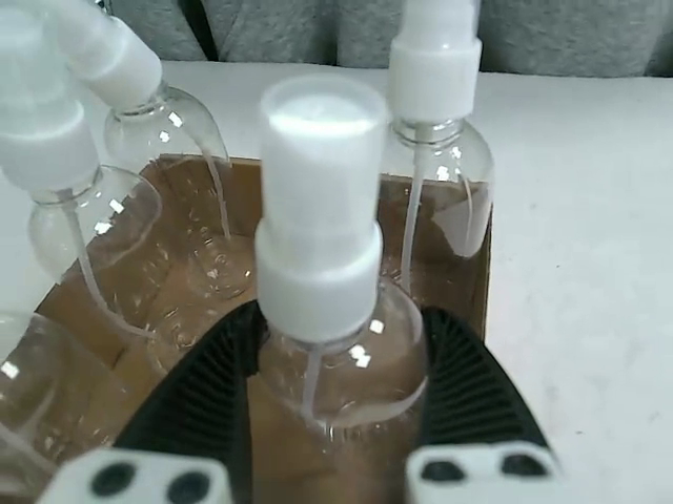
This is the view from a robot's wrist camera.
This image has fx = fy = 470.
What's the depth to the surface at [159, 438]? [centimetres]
8
